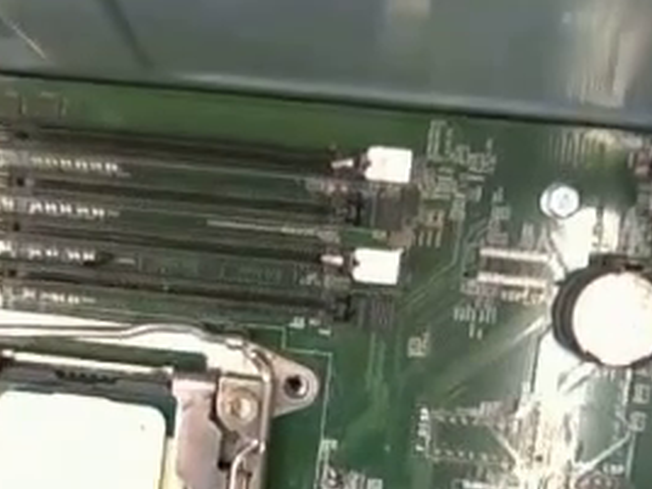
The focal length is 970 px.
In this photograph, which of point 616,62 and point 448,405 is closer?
point 616,62

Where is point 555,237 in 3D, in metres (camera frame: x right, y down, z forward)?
(0.050, -0.001, 0.224)

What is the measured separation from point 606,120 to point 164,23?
4.00 inches

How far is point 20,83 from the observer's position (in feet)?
0.70

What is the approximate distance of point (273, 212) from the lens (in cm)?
21.6

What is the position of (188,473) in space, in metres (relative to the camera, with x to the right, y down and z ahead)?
(-0.030, 0.051, 0.210)

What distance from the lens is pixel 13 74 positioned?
0.21 metres

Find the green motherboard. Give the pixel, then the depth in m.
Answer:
(475, 456), 0.223 m

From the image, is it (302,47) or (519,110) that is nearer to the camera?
(302,47)

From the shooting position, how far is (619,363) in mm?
219

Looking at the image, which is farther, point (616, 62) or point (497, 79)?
point (497, 79)

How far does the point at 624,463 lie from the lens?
0.23 m

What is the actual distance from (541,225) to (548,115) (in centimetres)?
2.4

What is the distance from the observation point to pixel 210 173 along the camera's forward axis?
215mm

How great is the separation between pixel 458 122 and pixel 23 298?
0.10 metres

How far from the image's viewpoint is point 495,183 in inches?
8.75

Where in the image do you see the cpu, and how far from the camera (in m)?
(74, 480), 0.207 m

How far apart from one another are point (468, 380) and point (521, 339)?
0.01 m

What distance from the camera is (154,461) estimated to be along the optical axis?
0.21m
